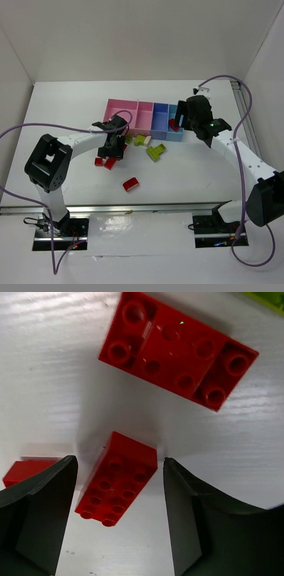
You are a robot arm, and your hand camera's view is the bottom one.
What distance is the small red brick located at 118,483 from the camera at?
=> approximately 141 mm
What's the grasp width for the small red brick located at 118,483?
=> approximately 31 mm
